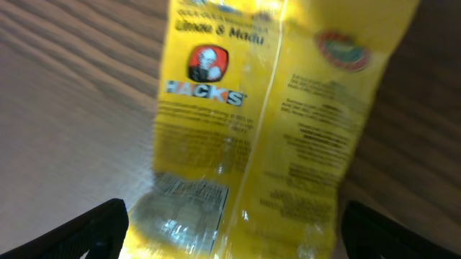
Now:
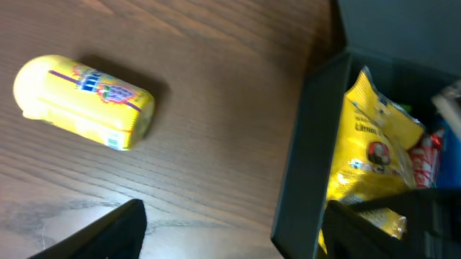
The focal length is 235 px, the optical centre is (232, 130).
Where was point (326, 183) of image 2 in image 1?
moved
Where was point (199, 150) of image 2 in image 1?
out of view
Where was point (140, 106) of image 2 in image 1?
out of view
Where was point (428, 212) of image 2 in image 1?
moved
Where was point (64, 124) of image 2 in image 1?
out of view
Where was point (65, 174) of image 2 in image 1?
out of view
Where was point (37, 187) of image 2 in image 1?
out of view
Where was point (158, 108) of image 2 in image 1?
out of view
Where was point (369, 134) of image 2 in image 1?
moved
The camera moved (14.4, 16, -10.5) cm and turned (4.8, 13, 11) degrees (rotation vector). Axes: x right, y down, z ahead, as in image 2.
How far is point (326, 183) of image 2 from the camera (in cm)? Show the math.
In image 1: it moved, so can't triangulate
Depth ≈ 16.9 cm
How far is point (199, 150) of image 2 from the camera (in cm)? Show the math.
In image 1: out of view, so can't triangulate
Depth ≈ 24.2 cm
